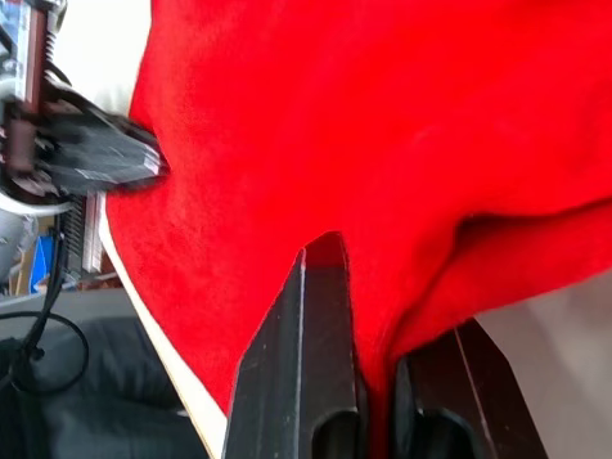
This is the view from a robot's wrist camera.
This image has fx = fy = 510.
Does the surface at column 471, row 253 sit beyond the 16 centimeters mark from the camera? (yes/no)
No.
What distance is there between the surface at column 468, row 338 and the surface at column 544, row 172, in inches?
Best guess: 1.0 inches.
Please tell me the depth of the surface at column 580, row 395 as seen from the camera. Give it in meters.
Maybe 0.088 meters.
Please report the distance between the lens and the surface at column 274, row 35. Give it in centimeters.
Depth: 14.8 centimeters.
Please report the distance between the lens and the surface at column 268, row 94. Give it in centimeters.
Around 14.9 centimeters.
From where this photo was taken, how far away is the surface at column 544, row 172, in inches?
Maybe 2.6 inches.
